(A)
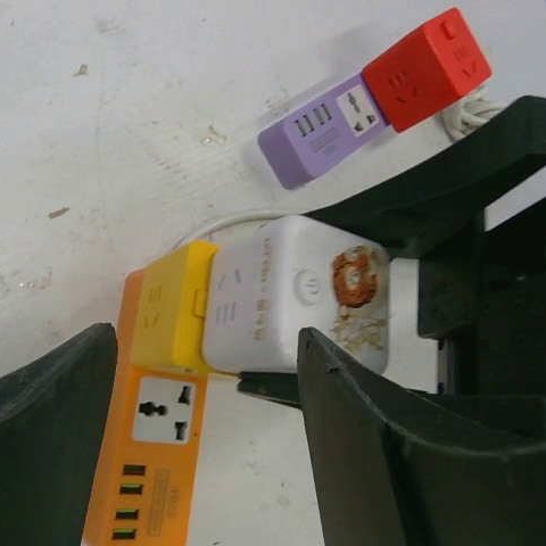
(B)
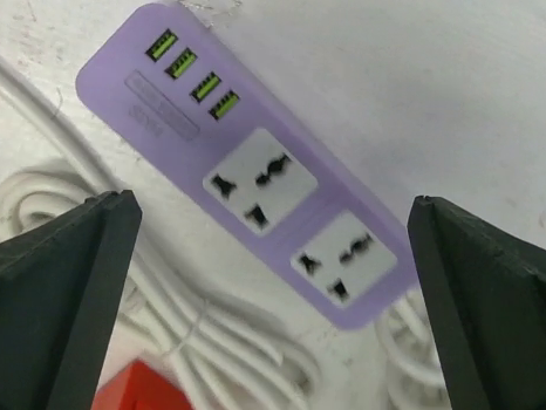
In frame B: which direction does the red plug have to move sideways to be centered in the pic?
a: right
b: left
a
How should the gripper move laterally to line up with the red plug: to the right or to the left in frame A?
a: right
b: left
a
